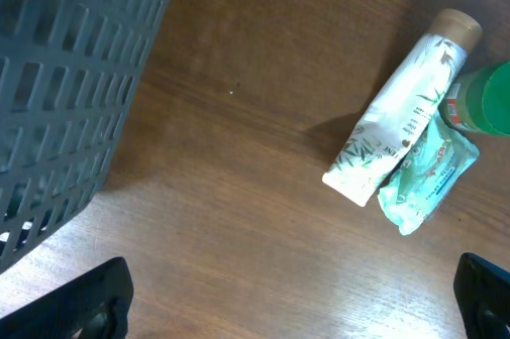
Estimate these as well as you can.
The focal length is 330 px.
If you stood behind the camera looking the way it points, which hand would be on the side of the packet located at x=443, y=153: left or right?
right

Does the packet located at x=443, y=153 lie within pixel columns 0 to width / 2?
no

